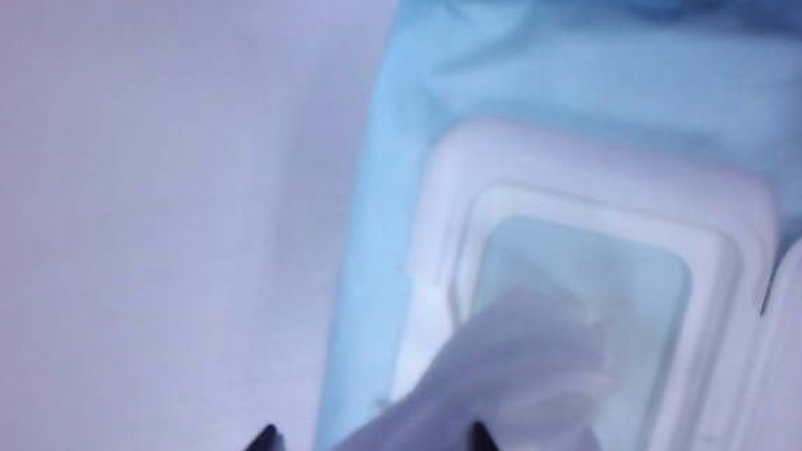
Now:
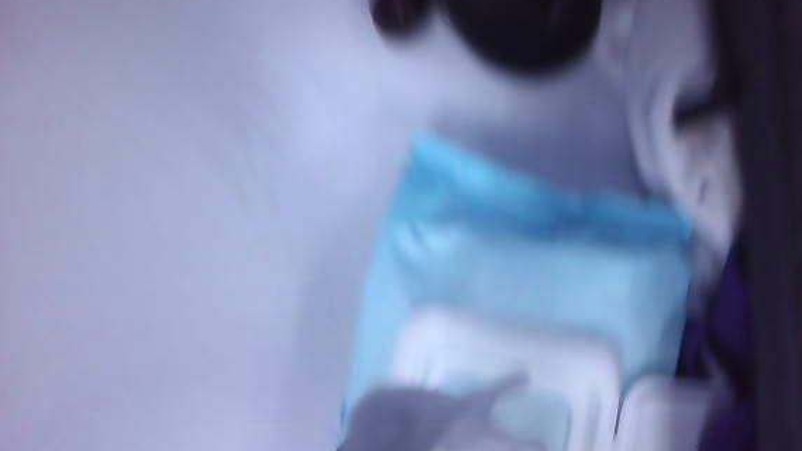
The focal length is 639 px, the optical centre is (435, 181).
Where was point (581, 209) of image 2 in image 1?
out of view
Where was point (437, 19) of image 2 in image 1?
out of view
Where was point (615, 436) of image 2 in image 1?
[762, 313]
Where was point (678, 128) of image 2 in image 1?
out of view
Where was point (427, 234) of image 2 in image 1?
[472, 16]
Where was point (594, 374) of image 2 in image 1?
[732, 224]
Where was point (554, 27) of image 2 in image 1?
out of view
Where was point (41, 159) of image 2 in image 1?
out of view
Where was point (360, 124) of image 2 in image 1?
out of view
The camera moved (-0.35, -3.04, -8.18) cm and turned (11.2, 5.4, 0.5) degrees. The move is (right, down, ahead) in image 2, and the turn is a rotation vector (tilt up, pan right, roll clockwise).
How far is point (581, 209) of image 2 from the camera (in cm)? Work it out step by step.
Same point in image 1: out of view, so can't triangulate
Depth ≈ 25.4 cm
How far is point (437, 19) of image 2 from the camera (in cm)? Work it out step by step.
Same point in image 1: out of view, so can't triangulate
Depth ≈ 29.1 cm
